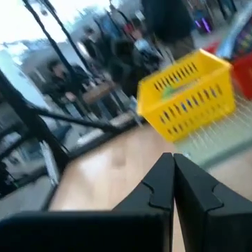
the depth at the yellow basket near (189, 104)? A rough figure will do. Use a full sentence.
The depth at the yellow basket near (189, 104) is 25 cm.
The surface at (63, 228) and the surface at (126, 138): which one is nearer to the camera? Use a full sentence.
Of the surface at (63, 228) and the surface at (126, 138), the camera is closer to the surface at (63, 228).
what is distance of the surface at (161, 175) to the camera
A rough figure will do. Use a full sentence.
The distance from the camera to the surface at (161, 175) is 8 cm.
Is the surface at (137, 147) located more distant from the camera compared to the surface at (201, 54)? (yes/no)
yes
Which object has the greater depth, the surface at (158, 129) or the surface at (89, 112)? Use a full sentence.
Of the two, the surface at (158, 129) and the surface at (89, 112), the farther is the surface at (89, 112).
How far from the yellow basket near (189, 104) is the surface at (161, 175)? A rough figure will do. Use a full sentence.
The direct distance between the surface at (161, 175) and the yellow basket near (189, 104) works out to 18 cm.
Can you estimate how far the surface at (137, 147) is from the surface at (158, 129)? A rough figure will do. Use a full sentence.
The vector from the surface at (158, 129) to the surface at (137, 147) has a length of 38 cm.
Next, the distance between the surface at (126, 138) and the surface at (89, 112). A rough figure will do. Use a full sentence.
The straight-line distance between the surface at (126, 138) and the surface at (89, 112) is 154 cm.
